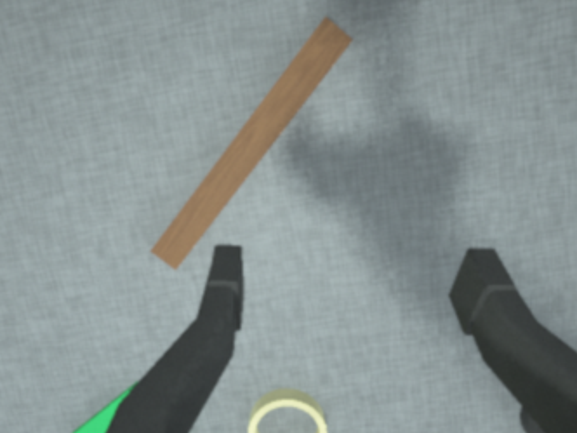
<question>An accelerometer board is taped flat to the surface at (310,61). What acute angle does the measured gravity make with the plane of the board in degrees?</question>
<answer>roughly 90°</answer>
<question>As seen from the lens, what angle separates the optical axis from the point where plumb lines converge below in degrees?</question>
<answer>roughly 10°</answer>
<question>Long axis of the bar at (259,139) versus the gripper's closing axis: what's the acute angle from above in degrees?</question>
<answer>roughly 52°</answer>
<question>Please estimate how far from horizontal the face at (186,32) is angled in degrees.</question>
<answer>roughly 0°</answer>
